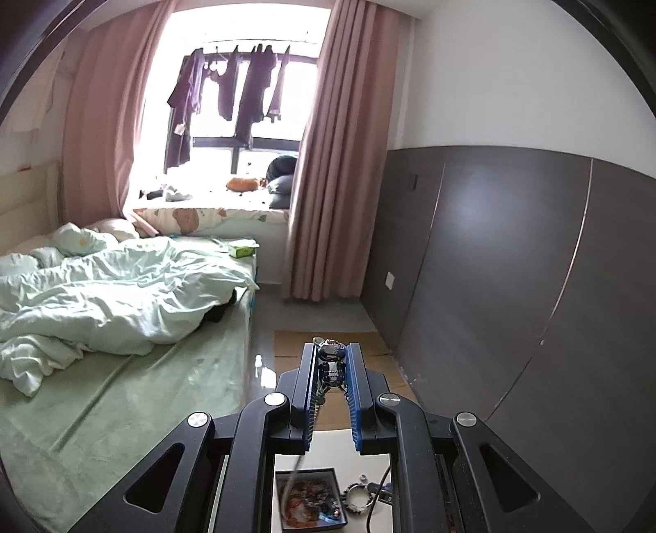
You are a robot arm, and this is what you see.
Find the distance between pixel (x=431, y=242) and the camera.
1109 mm

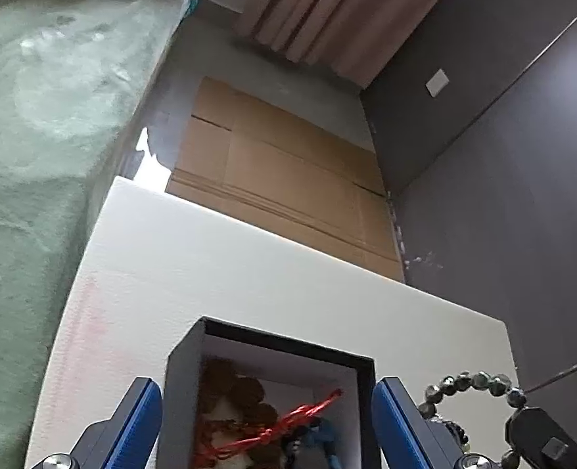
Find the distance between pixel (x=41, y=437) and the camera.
149 mm

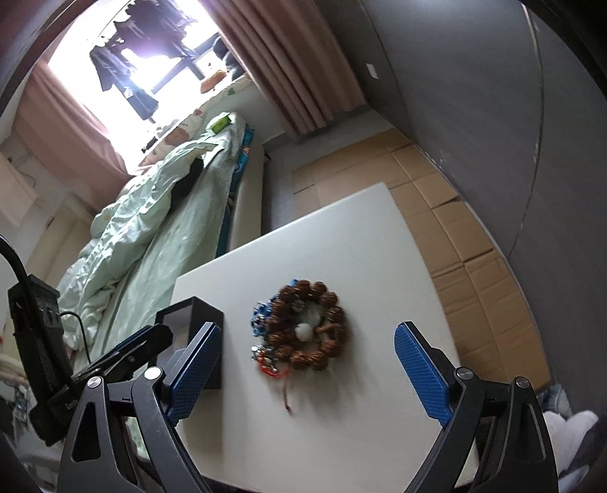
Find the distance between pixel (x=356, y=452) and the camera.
148 mm

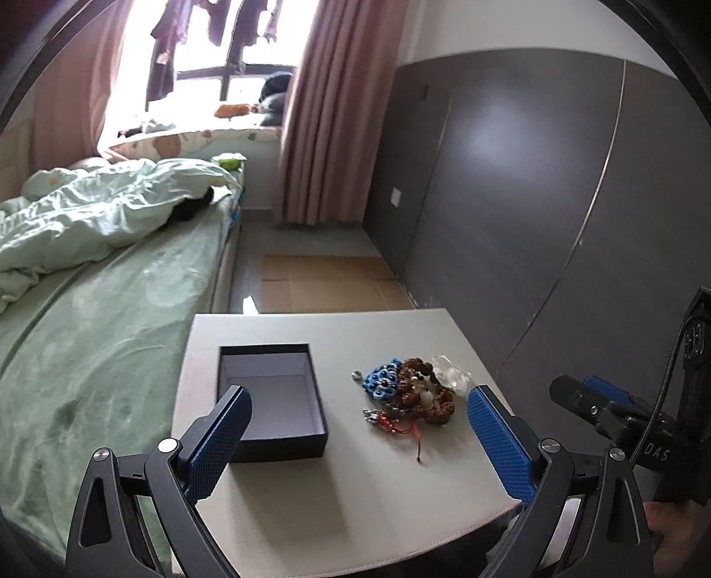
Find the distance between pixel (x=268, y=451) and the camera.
217 mm

